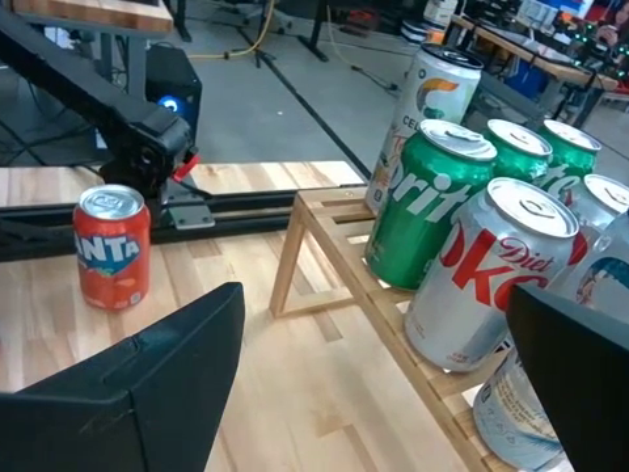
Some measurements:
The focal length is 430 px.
The longest measurement of the orange can at pixel column 113, row 262 is around 127mm.
